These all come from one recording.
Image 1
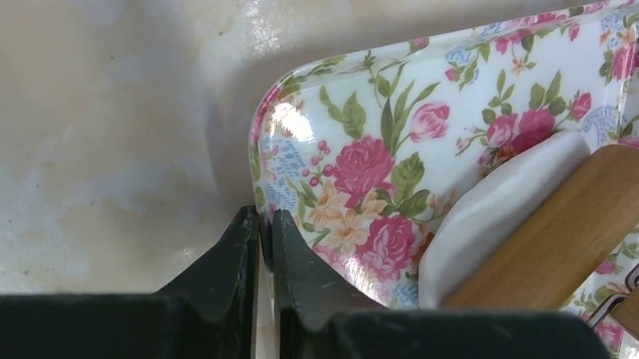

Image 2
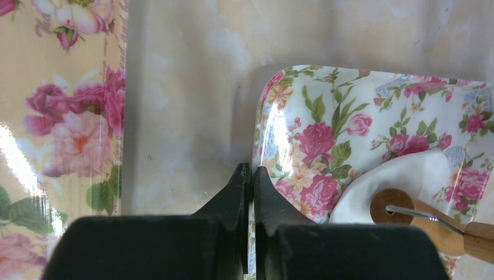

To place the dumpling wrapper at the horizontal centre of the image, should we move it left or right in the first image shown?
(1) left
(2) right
1
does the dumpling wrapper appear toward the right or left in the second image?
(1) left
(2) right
2
